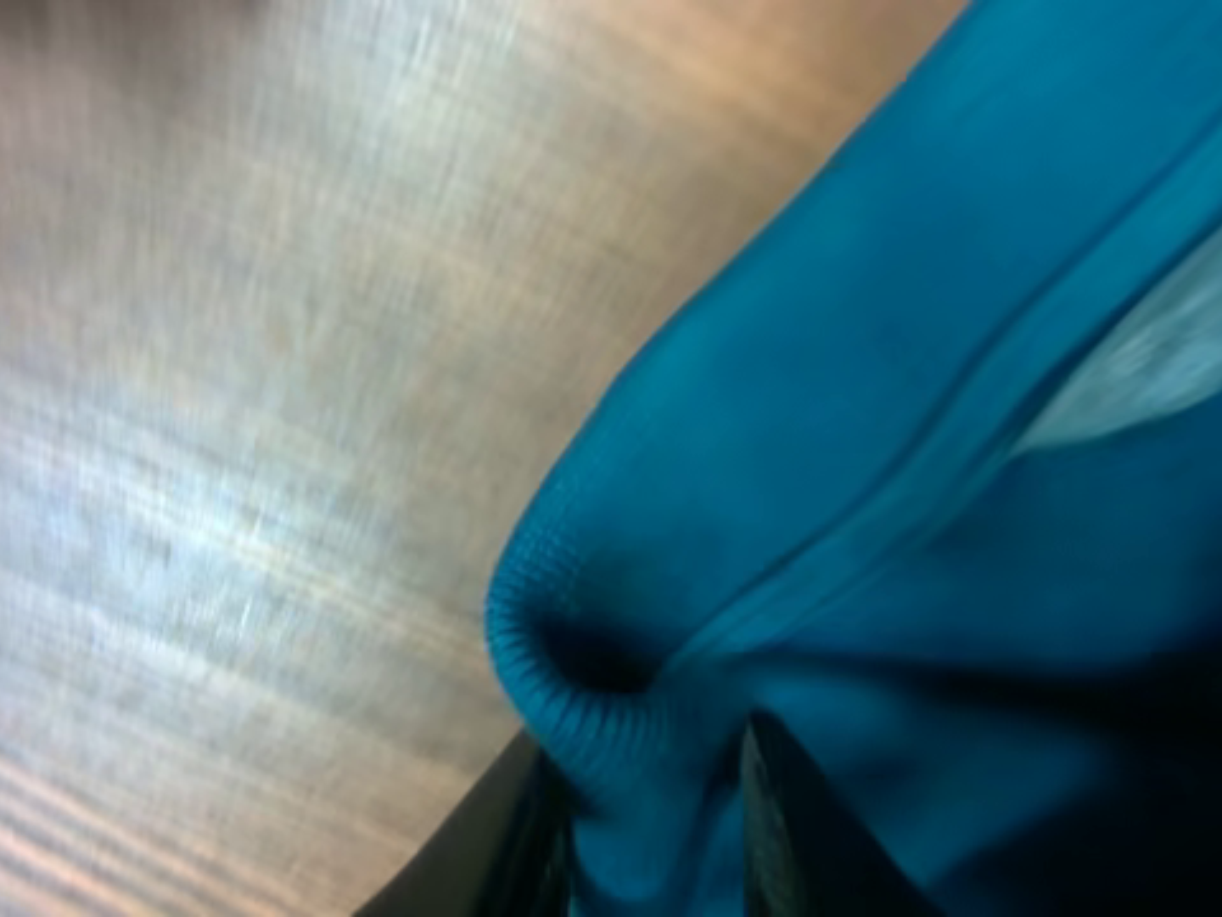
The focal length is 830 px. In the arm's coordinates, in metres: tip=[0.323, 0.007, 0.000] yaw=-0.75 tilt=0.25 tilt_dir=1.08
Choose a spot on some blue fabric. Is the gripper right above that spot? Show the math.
Blue fabric: pixel (795, 551)
Going straight down, the gripper lands at: (655, 752)
Gap right in the image: about 0.016 m
Gap up in the image: about 0.023 m
Image right, in the arm's axes = (cos(yaw), sin(yaw)) = (cos(-0.75), sin(-0.75)) = (0.732, -0.682)
Image up, in the arm's axes = (-sin(yaw), cos(yaw)) = (0.682, 0.732)
Move = gap right * image right + gap up * image up = 0.016 * (0.732, -0.682) + 0.023 * (0.682, 0.732) = (0.027, 0.006) m
Target = tip + move = (0.323, 0.007) + (0.027, 0.006) = (0.350, 0.013) m
Distance to move = sqrt(0.027^2 + 0.006^2) = 0.028 m
Lined up (within 0.02 m)? 0.028 >= 0.02, so no
